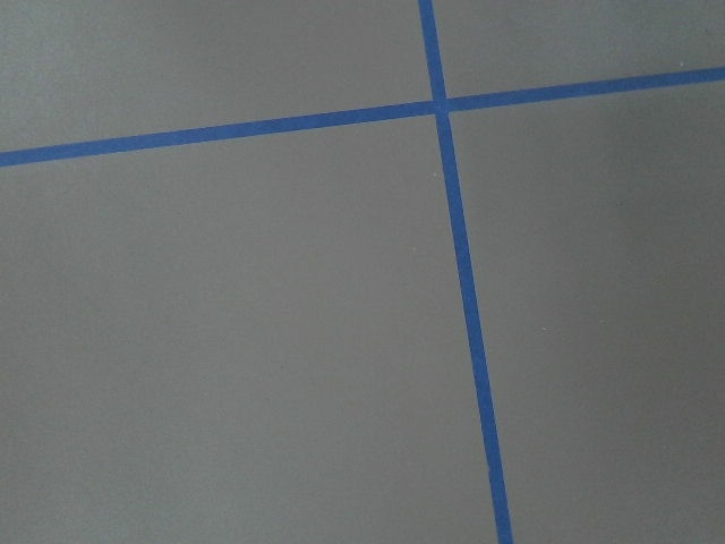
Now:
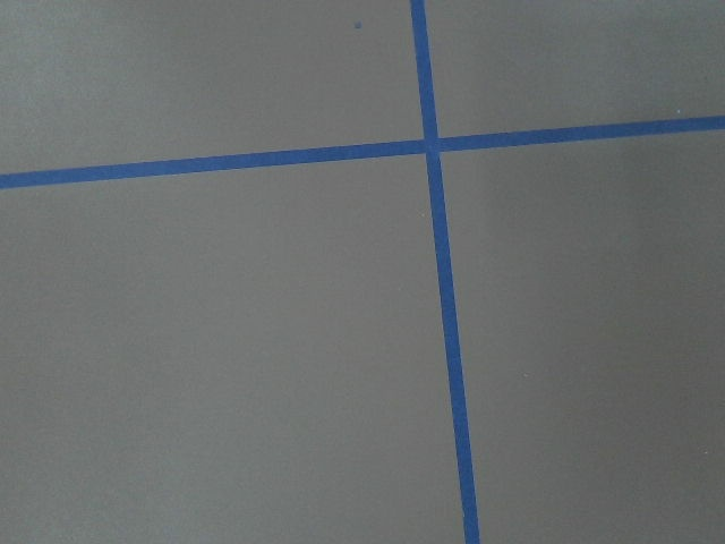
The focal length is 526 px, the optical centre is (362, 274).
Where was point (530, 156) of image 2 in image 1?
[538, 113]
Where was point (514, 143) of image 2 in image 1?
[522, 101]
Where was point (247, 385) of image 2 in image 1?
[267, 350]
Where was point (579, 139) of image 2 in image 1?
[585, 95]
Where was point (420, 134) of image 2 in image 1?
[429, 95]
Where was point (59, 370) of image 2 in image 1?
[79, 342]
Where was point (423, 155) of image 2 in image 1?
[432, 117]
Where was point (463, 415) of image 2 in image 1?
[483, 371]
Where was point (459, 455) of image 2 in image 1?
[480, 411]
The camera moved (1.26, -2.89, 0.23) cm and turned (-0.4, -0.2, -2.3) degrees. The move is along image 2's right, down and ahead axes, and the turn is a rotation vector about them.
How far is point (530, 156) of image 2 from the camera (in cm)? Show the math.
Same point in image 1: (538, 113)
Lens distortion: small
Without the rotation = (538, 113) rotated by (0.4, 0.2, 2.3) degrees = (547, 116)
Parallax in y = 116 - 156 = -40 px
Pixels from centre = 116 - 274 = -158 px
Depth = (focal length * move down - pixels from centre * move ahead) / parallax = (526 * (-2.89) - (-158) * 0.23) / (-40) = (-1520.14 - (-36.34)) / (-40) = -1483.8 / (-40) = 37.1 cm
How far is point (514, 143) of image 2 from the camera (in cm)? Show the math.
Same point in image 1: (522, 101)
Lens distortion: small
Without the rotation = (522, 101) rotated by (0.4, 0.2, 2.3) degrees = (531, 103)
Parallax in y = 103 - 143 = -40 px
Pixels from centre = 103 - 274 = -171 px
Depth = (focal length * move down - pixels from centre * move ahead) / parallax = (526 * (-2.89) - (-171) * 0.23) / (-40) = (-1520.14 - (-39.33)) / (-40) = -1480.81 / (-40) = 37.0 cm
